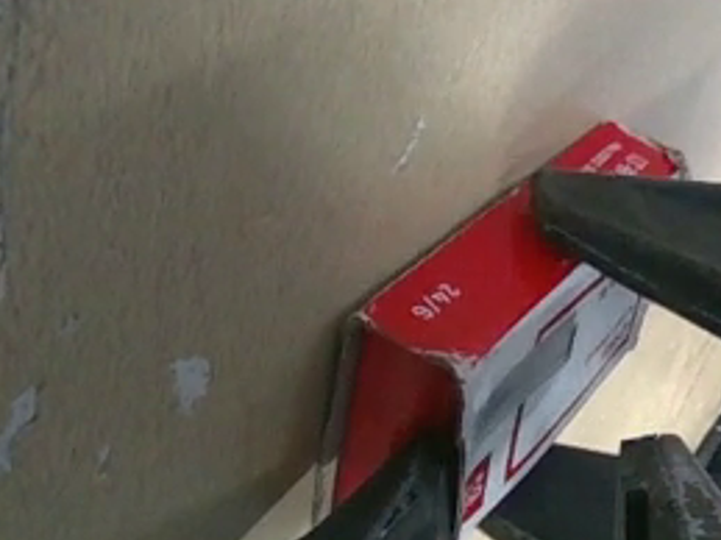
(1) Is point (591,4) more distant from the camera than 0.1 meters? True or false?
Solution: true
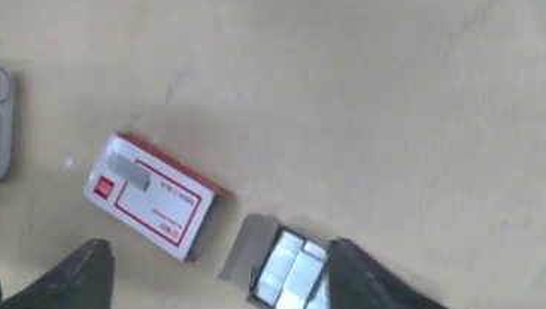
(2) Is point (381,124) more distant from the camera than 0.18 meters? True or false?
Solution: true
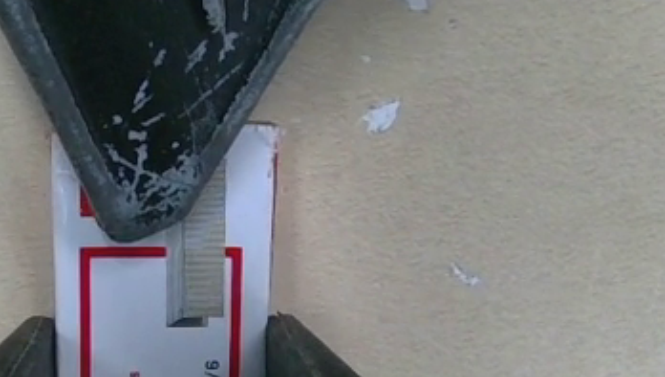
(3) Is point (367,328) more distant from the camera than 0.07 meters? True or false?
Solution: true
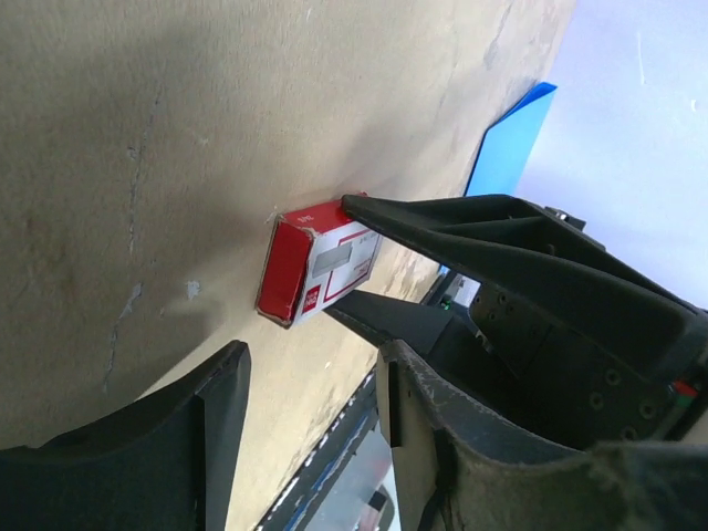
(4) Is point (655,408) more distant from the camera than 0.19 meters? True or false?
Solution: false
